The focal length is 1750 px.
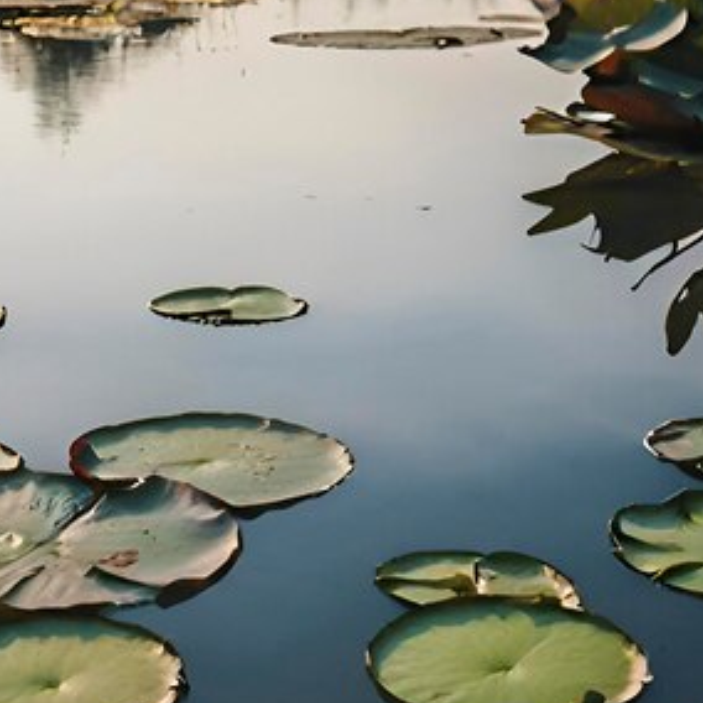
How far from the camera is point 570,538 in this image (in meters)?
2.05

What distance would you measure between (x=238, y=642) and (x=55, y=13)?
4334 mm

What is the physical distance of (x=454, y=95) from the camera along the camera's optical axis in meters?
4.67

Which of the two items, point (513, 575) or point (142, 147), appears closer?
point (513, 575)

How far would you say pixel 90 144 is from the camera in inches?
159

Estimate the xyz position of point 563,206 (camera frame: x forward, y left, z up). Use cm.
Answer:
(359, -43, 29)

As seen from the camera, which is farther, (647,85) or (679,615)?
(647,85)

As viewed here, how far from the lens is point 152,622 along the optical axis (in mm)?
1850

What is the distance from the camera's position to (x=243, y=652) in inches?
70.6

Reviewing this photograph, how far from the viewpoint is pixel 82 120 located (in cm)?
428

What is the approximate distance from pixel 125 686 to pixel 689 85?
251cm

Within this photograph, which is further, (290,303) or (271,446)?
(290,303)

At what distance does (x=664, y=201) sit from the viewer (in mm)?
3616

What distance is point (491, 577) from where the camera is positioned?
1.90 meters

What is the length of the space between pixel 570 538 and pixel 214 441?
48 cm

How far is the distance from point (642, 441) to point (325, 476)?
0.45m

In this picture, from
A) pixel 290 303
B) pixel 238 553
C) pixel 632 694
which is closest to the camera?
pixel 632 694

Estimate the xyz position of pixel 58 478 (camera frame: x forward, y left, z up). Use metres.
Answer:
(2.07, 0.35, -0.15)

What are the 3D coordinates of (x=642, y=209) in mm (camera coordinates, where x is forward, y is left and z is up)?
(3564, -587, 287)

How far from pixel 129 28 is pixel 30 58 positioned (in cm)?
56

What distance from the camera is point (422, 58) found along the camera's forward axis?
5176 millimetres

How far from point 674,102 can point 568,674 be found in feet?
8.00

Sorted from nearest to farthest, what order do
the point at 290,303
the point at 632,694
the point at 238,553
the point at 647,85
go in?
the point at 632,694 → the point at 238,553 → the point at 290,303 → the point at 647,85
